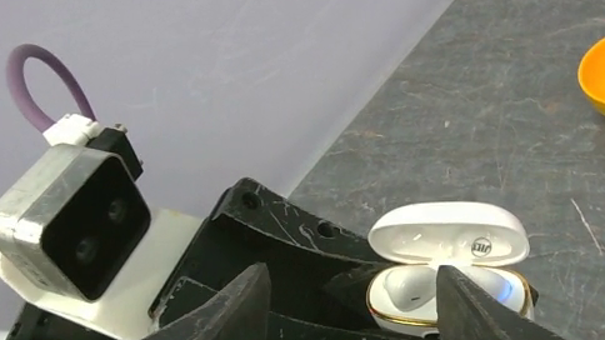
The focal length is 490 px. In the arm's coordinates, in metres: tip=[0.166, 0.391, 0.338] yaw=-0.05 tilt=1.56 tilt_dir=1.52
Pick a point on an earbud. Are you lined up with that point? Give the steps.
Earbud: pixel (408, 284)
Where the gripper would land if lowered straight down: (386, 311)
Error right in the picture ≈ 0.009 m
Error up in the picture ≈ 0.007 m
Picture right, in the arm's axes = (cos(yaw), sin(yaw)) = (cos(-0.05), sin(-0.05)) = (0.999, -0.050)
Picture up, in the arm's axes = (-sin(yaw), cos(yaw)) = (0.050, 0.999)
Move = error right × picture right + error up × picture up = 0.009 × (0.999, -0.050) + 0.007 × (0.050, 0.999) = (0.009, 0.007) m
New position = tip + move = (0.166, 0.391) + (0.009, 0.007) = (0.175, 0.398) m
Distance to move = √(0.009² + 0.007²) = 0.011 m
Lined up (within 0.02 m)? 0.011 < 0.02, so yes
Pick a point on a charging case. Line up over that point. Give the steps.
Charging case: pixel (471, 236)
Where the gripper would land if lowered straight down: (386, 311)
Error right in the picture ≈ 0.034 m
Error up in the picture ≈ 0.014 m
Picture right, in the arm's axes = (cos(yaw), sin(yaw)) = (cos(-0.05), sin(-0.05)) = (0.999, -0.050)
Picture up, in the arm's axes = (-sin(yaw), cos(yaw)) = (0.050, 0.999)
Move = error right × picture right + error up × picture up = 0.034 × (0.999, -0.050) + 0.014 × (0.050, 0.999) = (0.035, 0.012) m
New position = tip + move = (0.166, 0.391) + (0.035, 0.012) = (0.201, 0.403) m
Distance to move = √(0.035² + 0.012²) = 0.037 m
Lined up before moving (within 0.02 m)? 0.037 ≥ 0.02, so no
